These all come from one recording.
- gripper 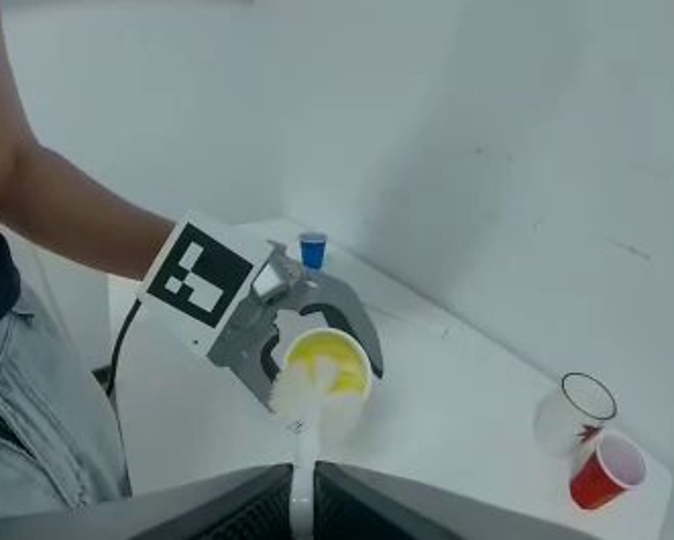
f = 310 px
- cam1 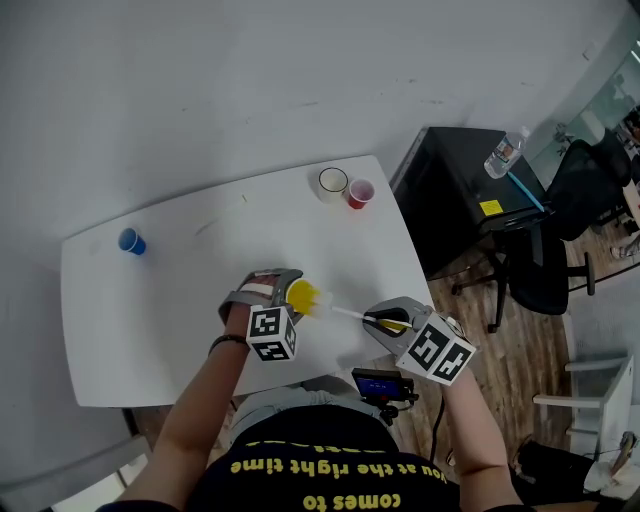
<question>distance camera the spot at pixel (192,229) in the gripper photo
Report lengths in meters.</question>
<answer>0.182 metres.</answer>
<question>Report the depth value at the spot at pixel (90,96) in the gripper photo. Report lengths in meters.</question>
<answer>0.827 metres.</answer>
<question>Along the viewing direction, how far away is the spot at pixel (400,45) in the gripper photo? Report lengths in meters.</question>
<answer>0.580 metres.</answer>
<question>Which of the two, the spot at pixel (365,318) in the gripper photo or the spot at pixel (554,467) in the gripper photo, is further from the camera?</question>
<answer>The spot at pixel (554,467) in the gripper photo.</answer>
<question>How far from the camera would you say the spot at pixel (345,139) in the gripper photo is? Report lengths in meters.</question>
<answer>0.778 metres.</answer>
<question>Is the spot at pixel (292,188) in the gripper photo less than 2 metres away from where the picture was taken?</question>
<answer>Yes.</answer>
